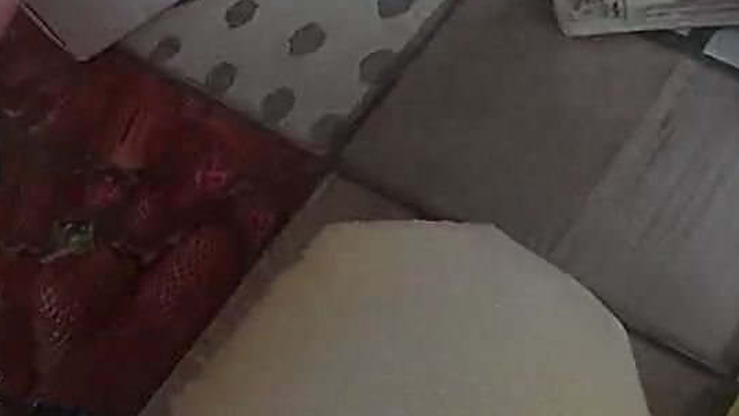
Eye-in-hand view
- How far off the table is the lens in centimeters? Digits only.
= 13
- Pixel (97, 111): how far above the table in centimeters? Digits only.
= 0
